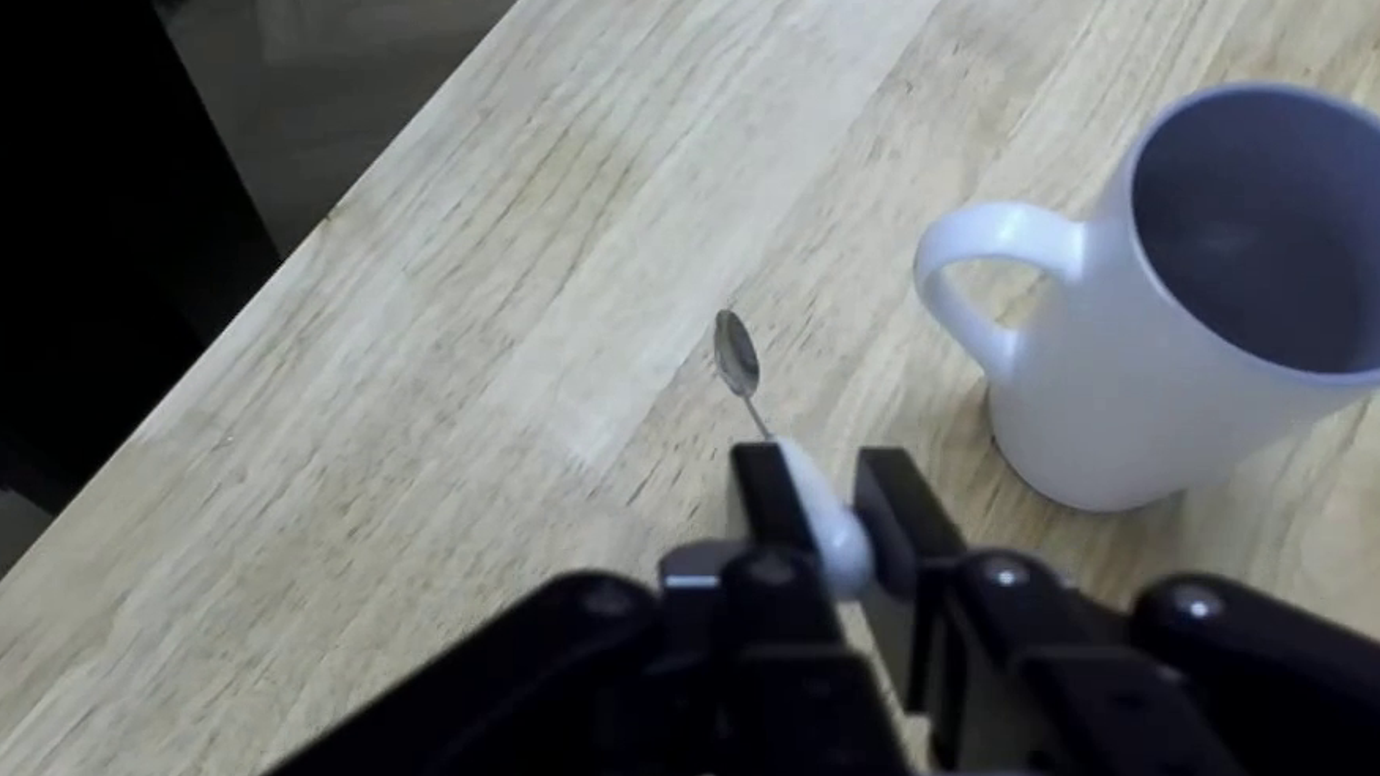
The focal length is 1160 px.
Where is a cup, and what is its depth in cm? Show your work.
Pixel: (1166, 360)
Opposite edges: (1136, 139), (1283, 439)
Apparent size = √((1283 − 1136)² + (439 − 139)²) = 334 px
Real size ≈ 8.4 cm
Distance = focal length × real size ÷ apparent size = 1160 × 8.4 ÷ 334 = 29.2 cm
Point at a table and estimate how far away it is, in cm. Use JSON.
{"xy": [551, 338], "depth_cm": 40.1}
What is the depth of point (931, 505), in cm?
14.8
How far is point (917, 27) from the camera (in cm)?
45.5
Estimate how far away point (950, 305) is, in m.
0.34
